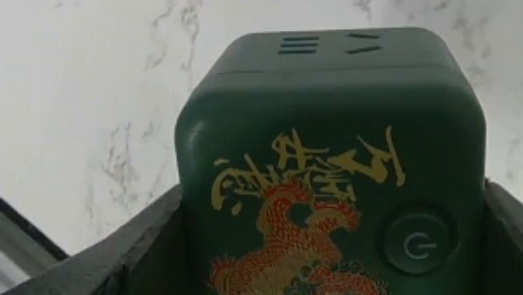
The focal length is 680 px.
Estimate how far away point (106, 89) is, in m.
0.30
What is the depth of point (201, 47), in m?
0.27
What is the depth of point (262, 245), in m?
0.12
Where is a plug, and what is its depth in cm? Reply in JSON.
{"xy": [333, 193], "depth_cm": 11.7}
